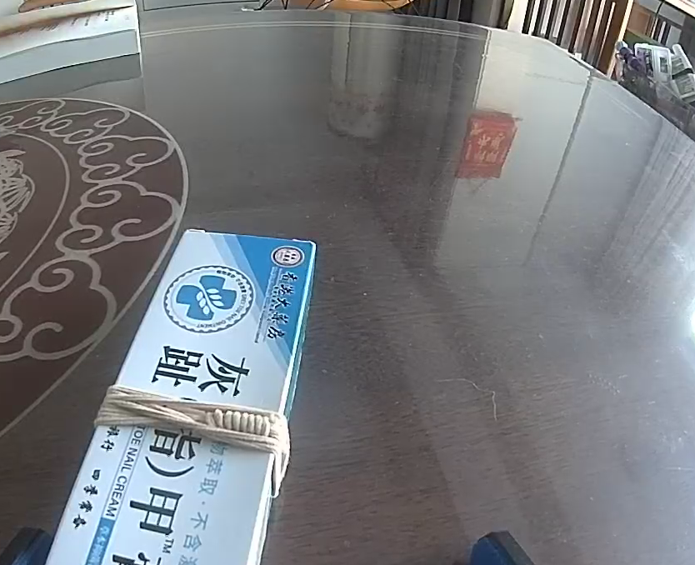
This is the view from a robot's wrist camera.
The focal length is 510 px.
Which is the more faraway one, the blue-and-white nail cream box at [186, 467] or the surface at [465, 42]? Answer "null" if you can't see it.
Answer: the surface at [465, 42]
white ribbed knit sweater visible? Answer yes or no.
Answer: no
